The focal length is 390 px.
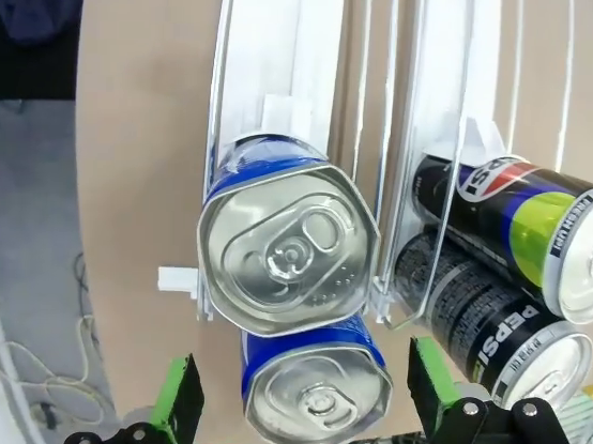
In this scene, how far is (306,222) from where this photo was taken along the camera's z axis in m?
0.10

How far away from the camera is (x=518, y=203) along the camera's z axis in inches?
5.65

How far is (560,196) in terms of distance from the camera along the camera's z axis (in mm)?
127

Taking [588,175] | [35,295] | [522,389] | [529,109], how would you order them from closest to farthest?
[522,389], [529,109], [588,175], [35,295]

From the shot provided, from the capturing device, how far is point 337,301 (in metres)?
0.11

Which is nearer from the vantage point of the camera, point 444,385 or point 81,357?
point 444,385

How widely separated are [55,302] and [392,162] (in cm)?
132.8

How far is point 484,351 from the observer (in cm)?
15.0

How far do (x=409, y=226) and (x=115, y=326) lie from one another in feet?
0.72

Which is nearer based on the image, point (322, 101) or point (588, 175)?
point (322, 101)

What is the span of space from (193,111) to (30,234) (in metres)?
1.21

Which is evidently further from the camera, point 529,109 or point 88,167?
point 529,109

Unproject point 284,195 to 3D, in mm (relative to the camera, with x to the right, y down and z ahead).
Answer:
(-3, -7, 99)

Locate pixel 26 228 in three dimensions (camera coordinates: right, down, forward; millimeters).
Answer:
(-905, 7, 1081)

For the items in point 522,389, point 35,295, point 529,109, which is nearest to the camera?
point 522,389

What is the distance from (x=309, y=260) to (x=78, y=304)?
1.34 metres

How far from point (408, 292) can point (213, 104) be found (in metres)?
0.17

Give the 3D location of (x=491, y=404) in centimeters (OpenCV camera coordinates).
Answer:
(5.7, 5.2, 9.3)

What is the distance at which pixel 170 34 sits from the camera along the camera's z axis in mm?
206

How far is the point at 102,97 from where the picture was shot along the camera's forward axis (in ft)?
0.69

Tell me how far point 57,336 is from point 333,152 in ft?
4.56

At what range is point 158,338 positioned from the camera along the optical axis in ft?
0.85

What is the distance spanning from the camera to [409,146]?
0.24m
